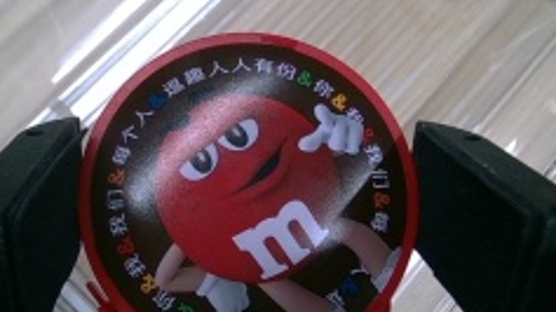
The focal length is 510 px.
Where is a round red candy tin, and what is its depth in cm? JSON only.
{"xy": [249, 188], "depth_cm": 8.9}
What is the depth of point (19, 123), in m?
0.230
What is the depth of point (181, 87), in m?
0.091
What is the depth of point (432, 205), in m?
0.095
